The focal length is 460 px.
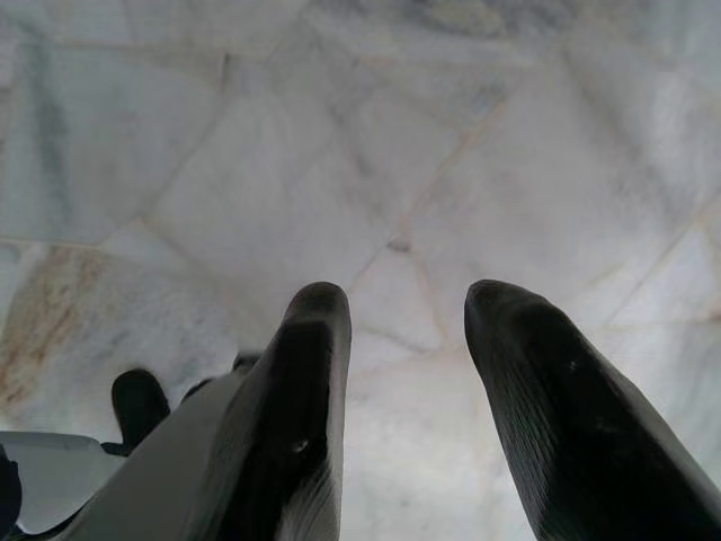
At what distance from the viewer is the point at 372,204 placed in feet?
2.201

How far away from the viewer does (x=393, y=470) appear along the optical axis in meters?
0.661

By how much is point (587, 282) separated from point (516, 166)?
194 mm

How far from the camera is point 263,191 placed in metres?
0.684

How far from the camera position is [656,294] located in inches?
25.17

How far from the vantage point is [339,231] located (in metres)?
0.674

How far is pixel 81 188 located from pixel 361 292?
1.513ft

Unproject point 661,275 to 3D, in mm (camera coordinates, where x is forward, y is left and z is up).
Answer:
(640, -422, -10)

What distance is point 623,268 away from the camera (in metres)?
0.642

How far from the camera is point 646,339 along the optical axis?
2.095 ft

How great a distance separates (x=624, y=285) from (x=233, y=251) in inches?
22.40

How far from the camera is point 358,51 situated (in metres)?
0.679

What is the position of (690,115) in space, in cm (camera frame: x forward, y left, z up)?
(64.3, -46.4, 21.7)

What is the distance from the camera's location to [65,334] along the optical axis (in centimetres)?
68.5

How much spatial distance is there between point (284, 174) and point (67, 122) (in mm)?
356

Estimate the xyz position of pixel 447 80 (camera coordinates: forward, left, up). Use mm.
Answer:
(667, -125, 277)

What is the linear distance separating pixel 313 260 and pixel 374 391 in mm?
212

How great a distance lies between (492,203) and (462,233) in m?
0.062
